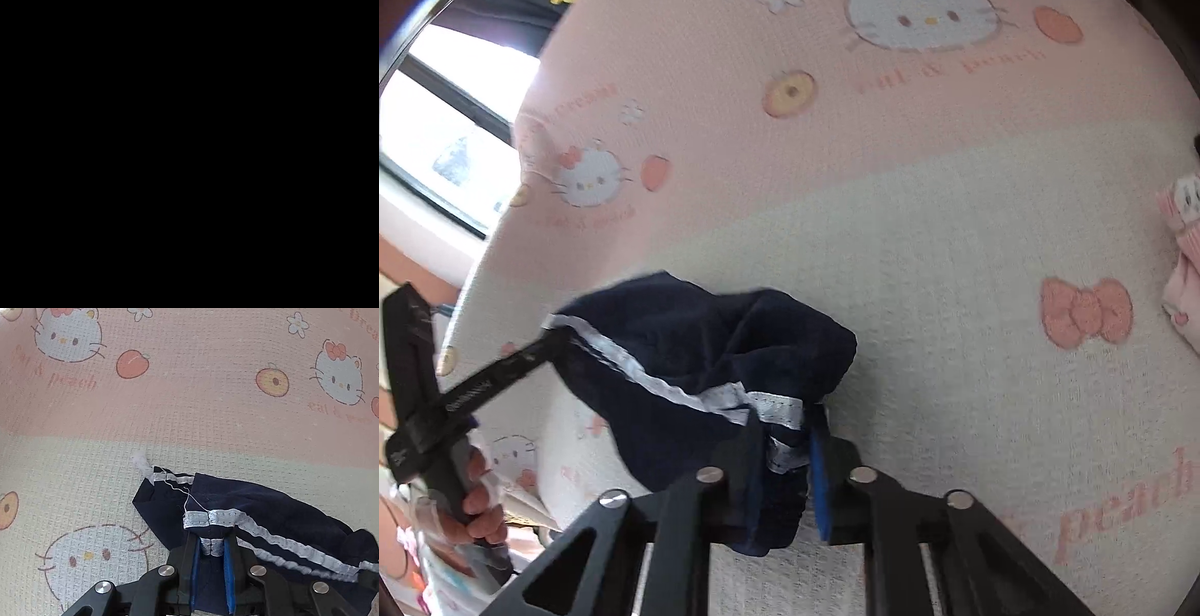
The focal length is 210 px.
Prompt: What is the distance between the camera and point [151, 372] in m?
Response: Looks like 0.344 m.

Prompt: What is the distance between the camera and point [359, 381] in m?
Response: Looks like 0.330 m.

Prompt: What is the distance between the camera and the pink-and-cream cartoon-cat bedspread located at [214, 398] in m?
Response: Looks like 0.323 m.

